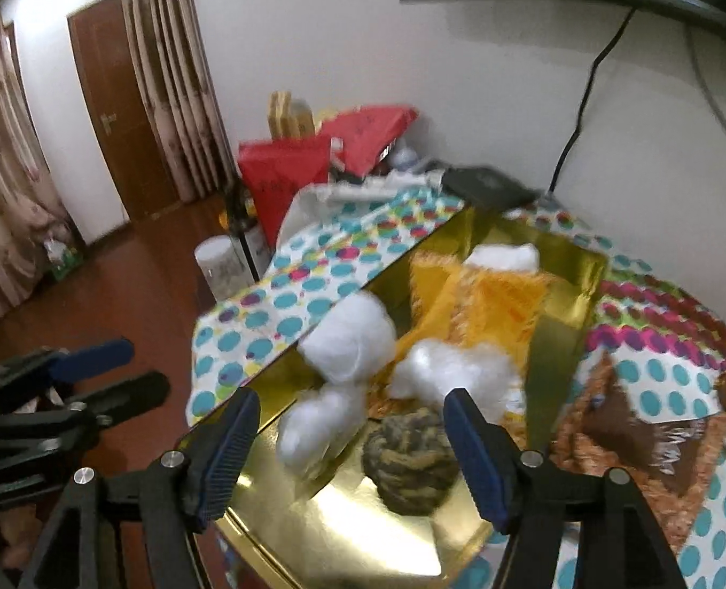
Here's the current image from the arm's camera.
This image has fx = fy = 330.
Need depth of pixel (83,326) from the camera.
1: 1370 mm
2: 697 mm
1

quick check: pixel (461,57) or pixel (163,475) closer to cam?
1: pixel (163,475)
2: pixel (461,57)
1

From this vantage point, how far off is pixel (590,477)?
1: 62 mm
2: 34 mm
1

Find the depth of pixel (524,463).
1: 36 mm
2: 137 mm
3: 19 mm
4: 70 mm
4

depth of pixel (258,582)
1: 130 mm
2: 200 mm
1

Tell me how far into the scene pixel (399,276) sits, measured from the camera.
1: 267 mm
2: 442 mm
1

